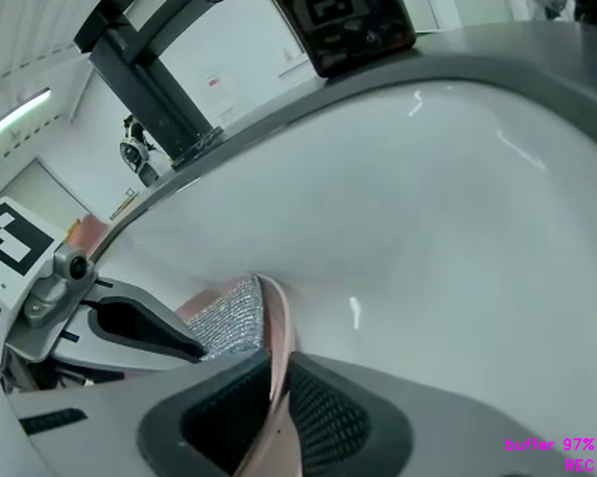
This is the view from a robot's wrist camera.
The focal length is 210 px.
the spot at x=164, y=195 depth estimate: 19.8cm.
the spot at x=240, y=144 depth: 14.7cm.
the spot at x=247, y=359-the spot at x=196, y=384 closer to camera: The spot at x=196, y=384.
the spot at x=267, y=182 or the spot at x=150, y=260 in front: The spot at x=267, y=182.
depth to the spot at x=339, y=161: 12.9cm.
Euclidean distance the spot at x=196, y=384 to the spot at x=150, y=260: 26.8cm.
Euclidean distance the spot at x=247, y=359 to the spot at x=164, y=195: 18.9cm.
